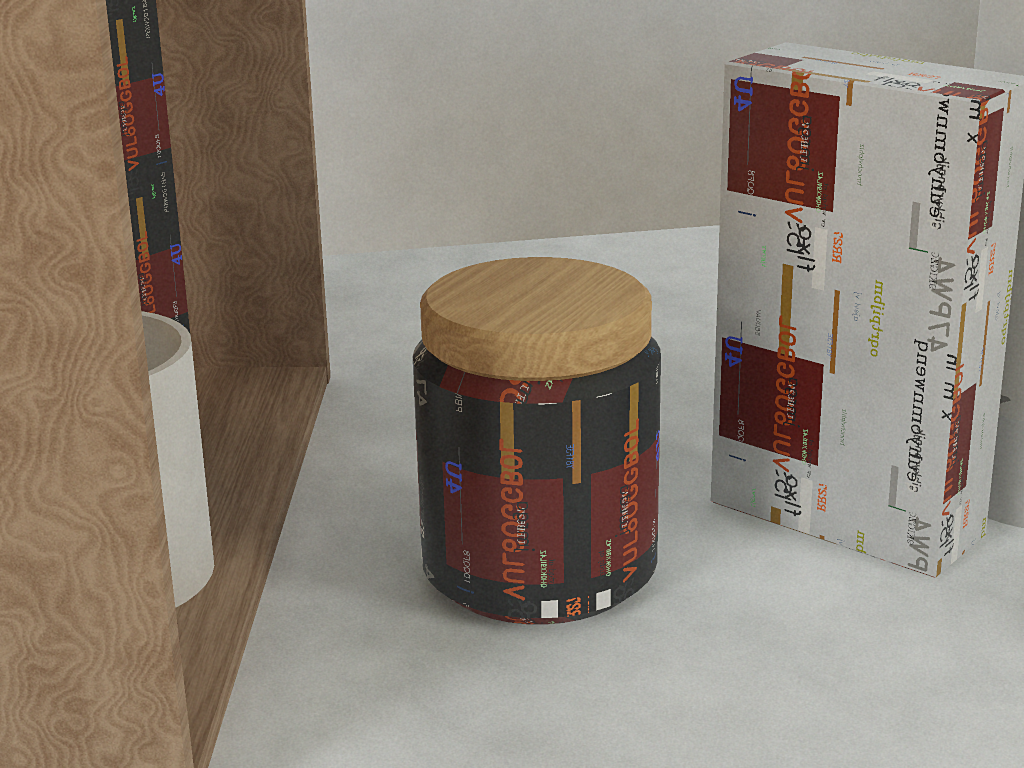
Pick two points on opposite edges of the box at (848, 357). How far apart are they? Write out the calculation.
Real size ≈ 16.3 cm
Opposite edges: (829, 541), (881, 56)
Size in pixels = √((881 − 829)² + (541 − 56)²) = 488 px
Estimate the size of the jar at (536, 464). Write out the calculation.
Real size ≈ 11.8 cm
Opposite edges: (536, 257), (536, 623)
Size in pixels = 623 − 257 = 366 px
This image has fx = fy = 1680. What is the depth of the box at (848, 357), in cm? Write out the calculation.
Depth = focal length × real size ÷ size in pixels = 1680 × 16.3 ÷ 488 = 56.1 cm
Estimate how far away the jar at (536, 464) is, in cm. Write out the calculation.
Depth = focal length × real size ÷ size in pixels = 1680 × 11.8 ÷ 366 = 54.2 cm
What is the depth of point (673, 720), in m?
0.48
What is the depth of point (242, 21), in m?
0.65
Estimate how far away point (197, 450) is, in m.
0.53
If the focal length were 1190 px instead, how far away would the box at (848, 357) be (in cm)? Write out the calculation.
Depth = focal length × real size ÷ size in pixels = 1190 × 16.3 ÷ 488 = 39.7 cm
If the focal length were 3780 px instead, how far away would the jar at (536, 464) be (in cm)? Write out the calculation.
Depth = focal length × real size ÷ size in pixels = 3780 × 11.8 ÷ 366 = 121.9 cm
